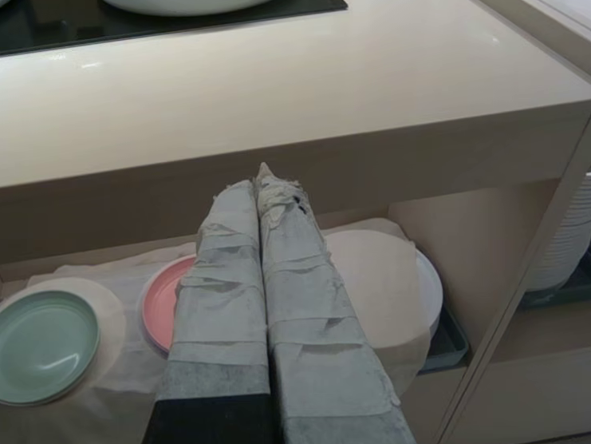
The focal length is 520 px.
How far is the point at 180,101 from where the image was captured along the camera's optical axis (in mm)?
495

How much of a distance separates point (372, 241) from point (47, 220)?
61.2 centimetres

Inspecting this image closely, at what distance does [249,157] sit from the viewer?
0.442m

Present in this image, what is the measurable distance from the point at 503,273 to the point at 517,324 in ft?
0.763

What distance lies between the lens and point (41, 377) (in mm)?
698

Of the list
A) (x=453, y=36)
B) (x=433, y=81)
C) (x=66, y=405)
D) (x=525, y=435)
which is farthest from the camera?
(x=525, y=435)

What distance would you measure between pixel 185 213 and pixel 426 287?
51.1 centimetres

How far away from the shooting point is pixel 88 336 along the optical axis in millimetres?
740

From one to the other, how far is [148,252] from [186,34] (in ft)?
1.440

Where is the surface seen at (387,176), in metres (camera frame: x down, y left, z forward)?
(-0.043, -0.084, 0.504)

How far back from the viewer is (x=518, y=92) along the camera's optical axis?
1.685 feet

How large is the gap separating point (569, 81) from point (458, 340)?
44.1 centimetres

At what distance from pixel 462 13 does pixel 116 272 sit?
2.143 feet

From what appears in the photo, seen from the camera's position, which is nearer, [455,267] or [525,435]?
[455,267]

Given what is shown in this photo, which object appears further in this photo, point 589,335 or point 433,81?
point 589,335

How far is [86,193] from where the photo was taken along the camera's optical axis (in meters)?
0.421

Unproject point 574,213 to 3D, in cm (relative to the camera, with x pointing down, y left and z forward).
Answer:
(-1.2, -39.7, 80.7)

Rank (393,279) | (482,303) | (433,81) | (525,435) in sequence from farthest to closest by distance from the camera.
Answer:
(525,435)
(393,279)
(482,303)
(433,81)

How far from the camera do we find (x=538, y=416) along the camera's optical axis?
105.5 centimetres

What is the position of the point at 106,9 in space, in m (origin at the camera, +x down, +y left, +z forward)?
(-0.290, 0.258, 0.667)

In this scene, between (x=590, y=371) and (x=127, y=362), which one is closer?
(x=127, y=362)

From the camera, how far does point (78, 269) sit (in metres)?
0.882

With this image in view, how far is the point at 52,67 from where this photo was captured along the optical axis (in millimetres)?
550
